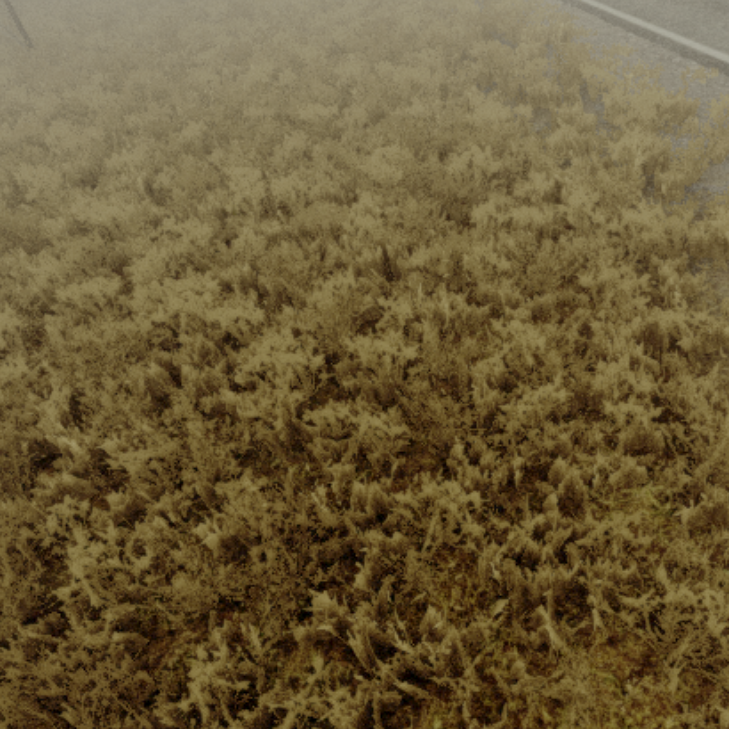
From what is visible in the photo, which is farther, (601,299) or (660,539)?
(601,299)

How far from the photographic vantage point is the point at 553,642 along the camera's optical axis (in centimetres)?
335

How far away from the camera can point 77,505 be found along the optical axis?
447cm

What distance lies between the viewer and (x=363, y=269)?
20.3 ft

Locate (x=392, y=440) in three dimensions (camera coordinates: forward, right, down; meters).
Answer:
(4.42, 0.24, 0.58)

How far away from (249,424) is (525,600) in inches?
104

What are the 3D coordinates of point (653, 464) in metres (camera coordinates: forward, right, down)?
(4.03, 2.17, 0.75)

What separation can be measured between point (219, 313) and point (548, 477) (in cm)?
334

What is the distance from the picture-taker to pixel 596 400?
14.0 feet

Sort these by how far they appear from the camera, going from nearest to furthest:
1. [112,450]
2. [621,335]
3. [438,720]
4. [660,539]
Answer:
1. [438,720]
2. [660,539]
3. [621,335]
4. [112,450]

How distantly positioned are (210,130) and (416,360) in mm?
6943

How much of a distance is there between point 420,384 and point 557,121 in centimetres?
497

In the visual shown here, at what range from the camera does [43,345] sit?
21.9ft

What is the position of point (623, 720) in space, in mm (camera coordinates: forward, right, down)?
(2989, 1420, 1939)

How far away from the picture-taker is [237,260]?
6.52 m

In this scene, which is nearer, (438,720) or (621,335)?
(438,720)

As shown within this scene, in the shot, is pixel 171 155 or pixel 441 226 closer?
pixel 441 226

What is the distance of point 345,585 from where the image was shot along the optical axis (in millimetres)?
3910

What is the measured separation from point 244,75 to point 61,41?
8360mm

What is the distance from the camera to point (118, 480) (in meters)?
5.02

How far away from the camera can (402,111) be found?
359 inches

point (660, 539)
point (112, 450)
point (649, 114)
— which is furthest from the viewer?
point (649, 114)

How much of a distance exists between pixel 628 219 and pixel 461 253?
5.67 ft
